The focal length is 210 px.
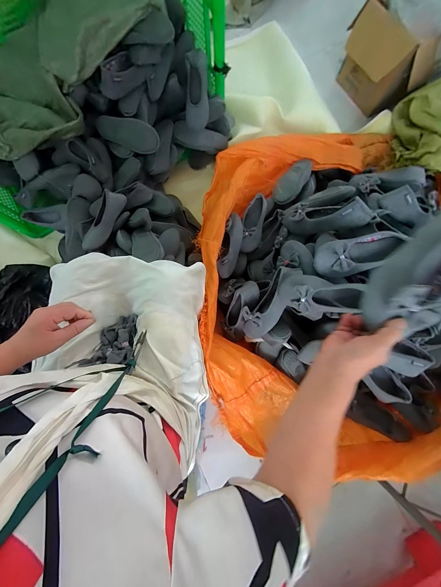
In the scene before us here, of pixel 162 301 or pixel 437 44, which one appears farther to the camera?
pixel 437 44

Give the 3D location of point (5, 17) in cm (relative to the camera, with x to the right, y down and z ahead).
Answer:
(-78.9, -101.3, 77.4)

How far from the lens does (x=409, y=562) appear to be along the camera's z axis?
0.704 metres

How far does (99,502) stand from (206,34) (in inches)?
46.34

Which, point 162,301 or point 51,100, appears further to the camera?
point 51,100

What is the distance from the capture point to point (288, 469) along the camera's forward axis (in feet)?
0.858

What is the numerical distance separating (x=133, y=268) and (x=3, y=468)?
0.412 m

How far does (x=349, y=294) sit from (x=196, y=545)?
0.509 m

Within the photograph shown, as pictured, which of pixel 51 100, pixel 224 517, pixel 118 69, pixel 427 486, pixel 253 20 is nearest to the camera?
pixel 224 517

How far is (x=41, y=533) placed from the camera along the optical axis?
0.130m

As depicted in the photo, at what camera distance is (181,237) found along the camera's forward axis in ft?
2.752

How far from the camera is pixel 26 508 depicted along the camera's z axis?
13.6 centimetres

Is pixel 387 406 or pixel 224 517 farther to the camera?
pixel 387 406

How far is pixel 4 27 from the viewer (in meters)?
0.798

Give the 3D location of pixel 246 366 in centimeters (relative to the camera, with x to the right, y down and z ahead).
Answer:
(7.6, 21.0, 60.8)

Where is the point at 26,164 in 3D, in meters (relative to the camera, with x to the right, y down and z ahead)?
(-0.780, -0.517, 0.847)

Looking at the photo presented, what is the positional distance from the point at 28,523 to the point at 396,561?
120.8 centimetres

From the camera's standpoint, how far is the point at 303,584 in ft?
2.503

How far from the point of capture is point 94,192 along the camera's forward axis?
855mm

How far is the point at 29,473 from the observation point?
14.6 centimetres

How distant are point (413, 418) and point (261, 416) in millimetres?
487

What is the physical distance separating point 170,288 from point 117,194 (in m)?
0.532

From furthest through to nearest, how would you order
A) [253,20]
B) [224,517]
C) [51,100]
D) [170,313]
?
[253,20] > [51,100] > [170,313] > [224,517]
